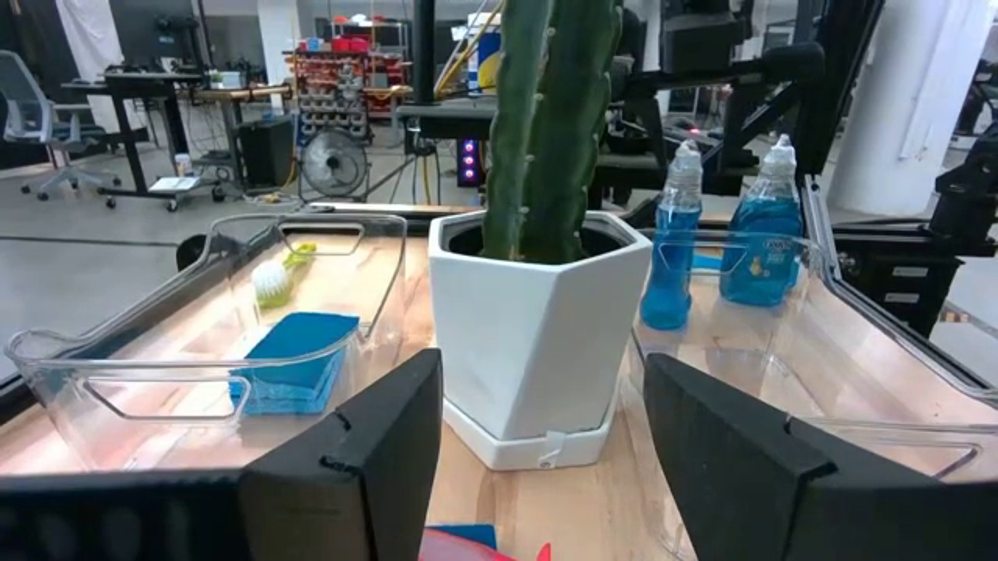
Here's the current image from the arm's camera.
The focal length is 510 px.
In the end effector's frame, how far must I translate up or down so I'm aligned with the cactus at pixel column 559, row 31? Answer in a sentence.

The gripper's vertical error to the cactus at pixel column 559, row 31, expressed in its own frame, is 8.8 cm up.

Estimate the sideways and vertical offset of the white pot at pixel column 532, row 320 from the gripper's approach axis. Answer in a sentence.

The alignment correction needed for the white pot at pixel column 532, row 320 in the gripper frame is 0.5 cm right and 5.8 cm down.

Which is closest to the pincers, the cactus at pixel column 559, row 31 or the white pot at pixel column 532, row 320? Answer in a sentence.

Of the cactus at pixel column 559, row 31 and the white pot at pixel column 532, row 320, the fingers are closer to the white pot.

